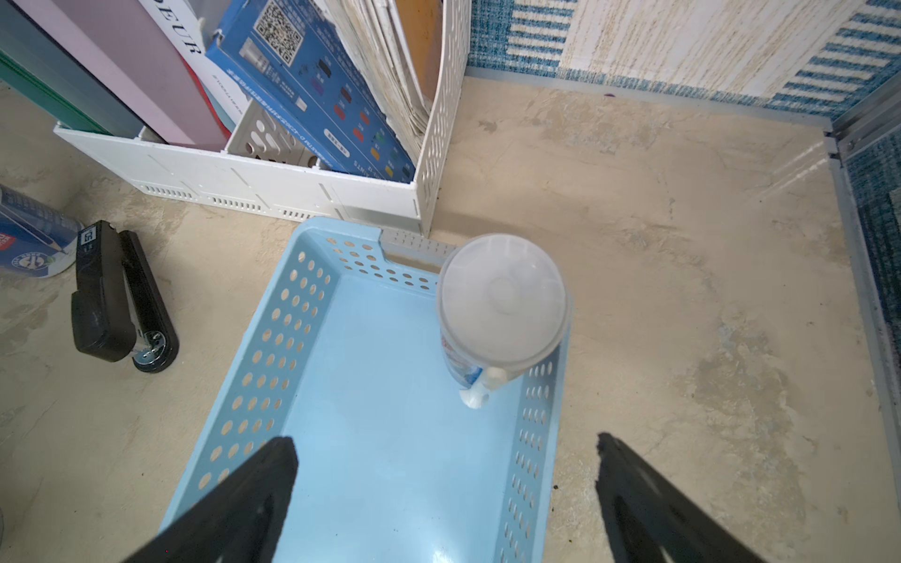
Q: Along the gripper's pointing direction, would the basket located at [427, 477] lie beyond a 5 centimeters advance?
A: yes
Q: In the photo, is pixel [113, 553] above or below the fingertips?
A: below
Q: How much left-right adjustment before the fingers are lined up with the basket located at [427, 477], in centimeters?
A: left by 1.6 centimeters
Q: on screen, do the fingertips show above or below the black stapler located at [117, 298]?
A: below
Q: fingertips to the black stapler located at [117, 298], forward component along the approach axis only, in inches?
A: approx. 6.9 inches
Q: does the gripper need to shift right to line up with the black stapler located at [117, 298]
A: no
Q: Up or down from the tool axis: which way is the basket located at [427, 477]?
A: down
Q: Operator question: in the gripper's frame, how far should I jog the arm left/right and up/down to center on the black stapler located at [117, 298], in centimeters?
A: left by 28.9 centimeters, down by 4.9 centimeters
